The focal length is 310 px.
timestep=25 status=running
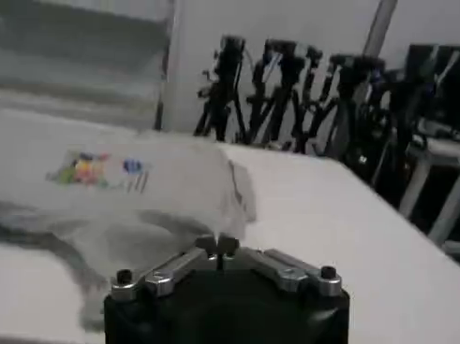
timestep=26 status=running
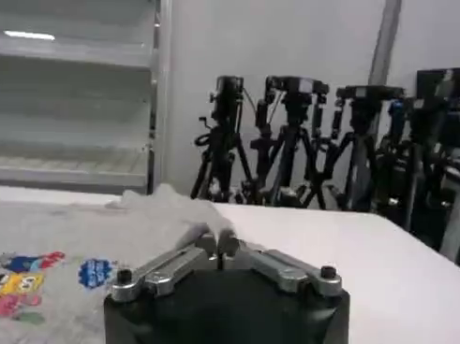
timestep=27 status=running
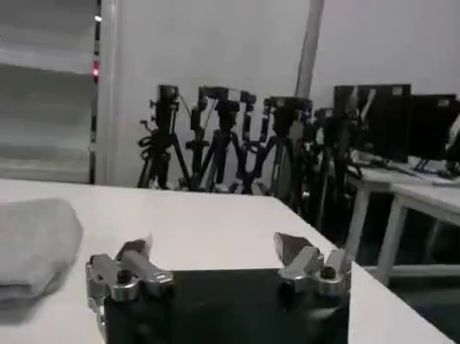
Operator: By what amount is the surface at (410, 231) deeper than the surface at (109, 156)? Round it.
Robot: 0.5 m
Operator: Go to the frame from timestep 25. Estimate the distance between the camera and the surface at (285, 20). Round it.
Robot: 1.7 m
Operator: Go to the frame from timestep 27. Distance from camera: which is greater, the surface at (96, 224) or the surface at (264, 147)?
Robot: the surface at (264, 147)
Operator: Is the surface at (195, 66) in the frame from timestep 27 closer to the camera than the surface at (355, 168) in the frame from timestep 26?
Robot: no
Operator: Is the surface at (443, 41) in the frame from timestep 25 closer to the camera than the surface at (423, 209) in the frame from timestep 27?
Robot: no
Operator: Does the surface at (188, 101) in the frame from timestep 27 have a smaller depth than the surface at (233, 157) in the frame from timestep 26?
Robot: no
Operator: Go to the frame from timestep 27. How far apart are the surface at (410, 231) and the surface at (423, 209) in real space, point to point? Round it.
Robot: 1.1 m
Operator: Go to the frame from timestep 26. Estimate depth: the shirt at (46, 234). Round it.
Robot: 0.4 m
